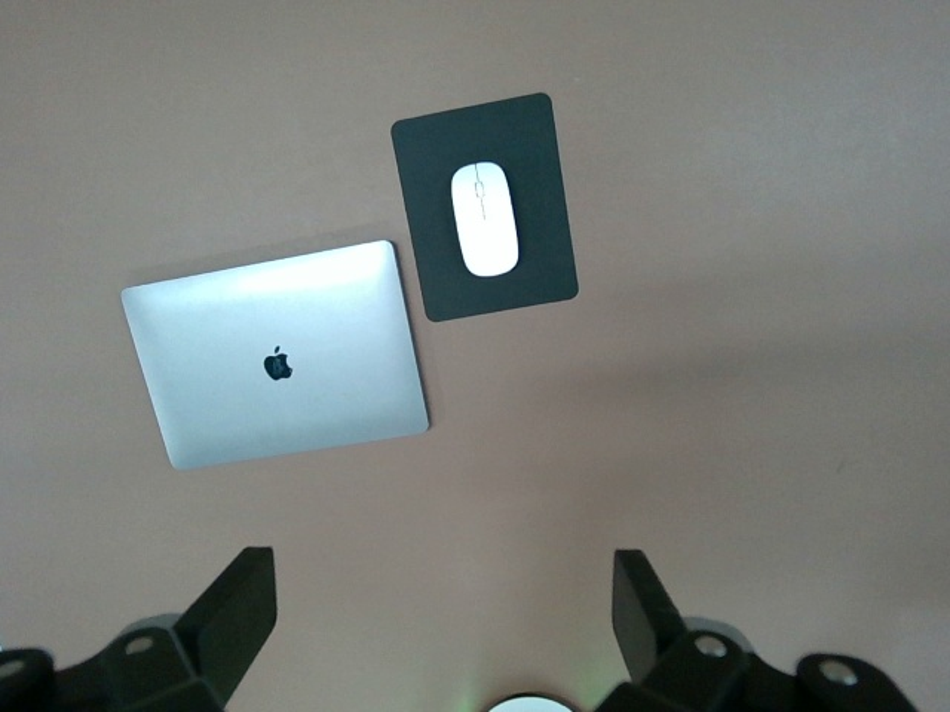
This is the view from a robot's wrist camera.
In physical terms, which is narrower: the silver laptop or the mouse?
the mouse

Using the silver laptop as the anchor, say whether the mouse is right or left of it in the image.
right

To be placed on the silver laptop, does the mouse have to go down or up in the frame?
down

